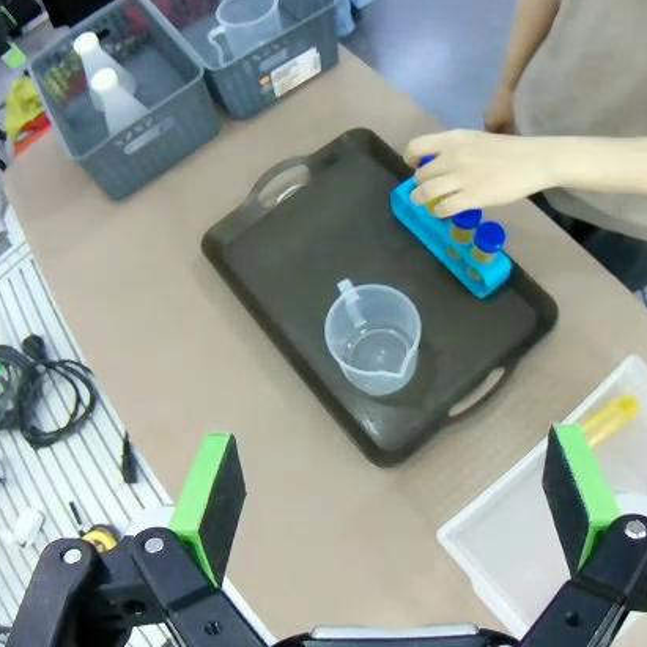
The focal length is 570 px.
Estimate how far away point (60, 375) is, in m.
0.822
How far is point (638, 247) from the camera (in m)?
0.824
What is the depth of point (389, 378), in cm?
57.7
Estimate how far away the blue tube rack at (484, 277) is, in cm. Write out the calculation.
True span ≈ 17.4 cm
Edges: (400, 185), (500, 285)
Apparent span = √((500 - 400)² + (285 - 185)²) = 141 px
Depth = focal length × true span / apparent span = 570 × 17.4 / 141 = 70.3 cm
